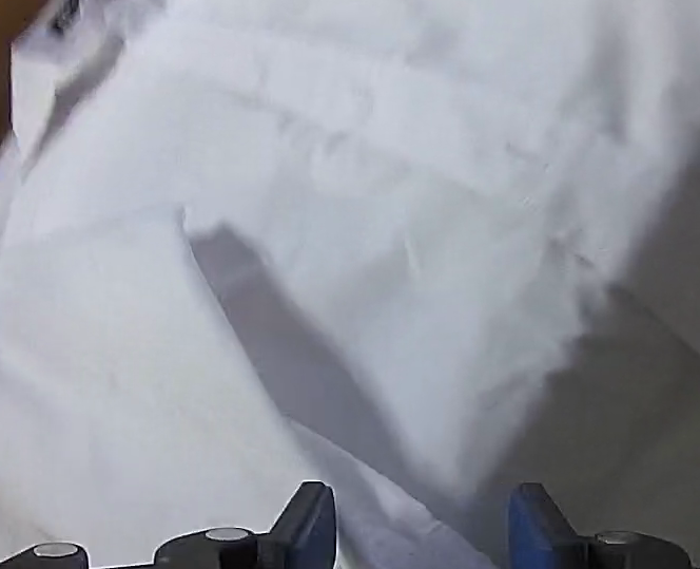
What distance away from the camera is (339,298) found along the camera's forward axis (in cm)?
22.9

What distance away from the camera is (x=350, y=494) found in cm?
18.8

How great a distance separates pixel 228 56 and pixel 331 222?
0.14m

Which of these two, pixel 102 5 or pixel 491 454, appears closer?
pixel 491 454

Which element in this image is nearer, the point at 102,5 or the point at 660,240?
the point at 660,240

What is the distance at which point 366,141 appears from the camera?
0.25m

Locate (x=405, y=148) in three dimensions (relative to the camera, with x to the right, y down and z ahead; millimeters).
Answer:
(16, -41, 234)

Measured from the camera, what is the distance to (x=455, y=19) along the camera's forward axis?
0.803 ft

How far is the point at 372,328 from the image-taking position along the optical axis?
0.22 metres

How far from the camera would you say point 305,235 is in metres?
0.25

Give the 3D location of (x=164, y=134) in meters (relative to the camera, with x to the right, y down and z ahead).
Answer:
(-0.086, -0.069, 0.355)

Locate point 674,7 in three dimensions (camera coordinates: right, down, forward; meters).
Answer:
(0.084, -0.074, 0.186)

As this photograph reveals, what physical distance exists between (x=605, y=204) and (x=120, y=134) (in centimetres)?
28.2

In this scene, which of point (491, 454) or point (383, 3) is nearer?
point (491, 454)

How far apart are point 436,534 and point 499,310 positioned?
0.183 ft

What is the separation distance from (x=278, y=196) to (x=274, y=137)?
0.03 metres

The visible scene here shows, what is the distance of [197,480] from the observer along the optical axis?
0.22 meters

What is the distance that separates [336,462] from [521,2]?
0.14m

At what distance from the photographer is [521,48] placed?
0.22 meters

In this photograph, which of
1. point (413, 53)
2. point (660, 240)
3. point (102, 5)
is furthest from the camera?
point (102, 5)

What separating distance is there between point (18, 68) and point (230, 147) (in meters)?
0.32

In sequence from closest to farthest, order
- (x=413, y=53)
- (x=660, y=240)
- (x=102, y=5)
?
(x=660, y=240) < (x=413, y=53) < (x=102, y=5)

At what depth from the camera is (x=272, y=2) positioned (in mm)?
339
